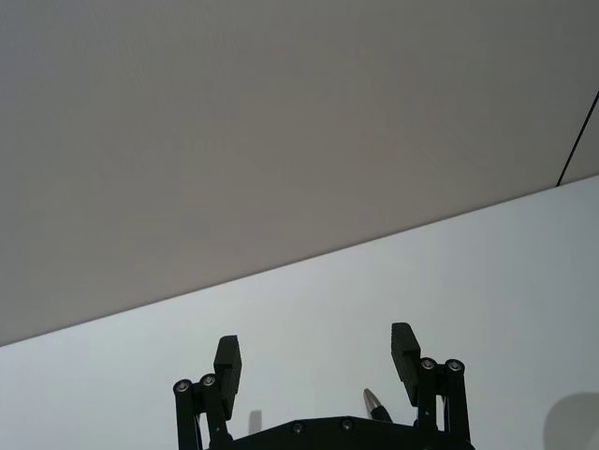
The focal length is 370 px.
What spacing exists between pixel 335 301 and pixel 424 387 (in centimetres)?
20.3

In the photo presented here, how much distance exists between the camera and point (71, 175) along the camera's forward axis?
28.0 centimetres

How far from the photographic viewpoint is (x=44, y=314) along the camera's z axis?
0.356m

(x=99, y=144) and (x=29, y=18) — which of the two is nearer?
(x=29, y=18)

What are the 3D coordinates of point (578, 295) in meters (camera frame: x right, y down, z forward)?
(0.278, 0.069, 0.362)

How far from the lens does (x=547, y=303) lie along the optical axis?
35.6cm

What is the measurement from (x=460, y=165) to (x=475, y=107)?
6.7 centimetres

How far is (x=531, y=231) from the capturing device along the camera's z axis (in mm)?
413

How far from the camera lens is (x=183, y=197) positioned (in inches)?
12.96

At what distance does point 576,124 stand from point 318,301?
0.370 m

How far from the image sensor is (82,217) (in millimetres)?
308

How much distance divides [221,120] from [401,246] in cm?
22.6

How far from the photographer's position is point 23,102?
0.233m

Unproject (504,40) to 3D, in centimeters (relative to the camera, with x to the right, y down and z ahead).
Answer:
(18.8, -16.9, 33.1)

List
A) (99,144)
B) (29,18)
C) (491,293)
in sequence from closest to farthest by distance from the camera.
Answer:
(29,18)
(99,144)
(491,293)

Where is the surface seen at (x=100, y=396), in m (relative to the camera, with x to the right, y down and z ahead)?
(-0.156, 0.133, 0.287)

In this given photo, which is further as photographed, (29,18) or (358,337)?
(358,337)

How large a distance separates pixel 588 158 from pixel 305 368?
453 mm

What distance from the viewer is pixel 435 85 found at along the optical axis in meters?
0.340

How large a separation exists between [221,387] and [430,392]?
8.4 cm

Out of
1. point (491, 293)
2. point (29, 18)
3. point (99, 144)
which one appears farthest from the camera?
point (491, 293)

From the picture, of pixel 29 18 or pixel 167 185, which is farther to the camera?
pixel 167 185

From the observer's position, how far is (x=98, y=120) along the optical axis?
0.262 m
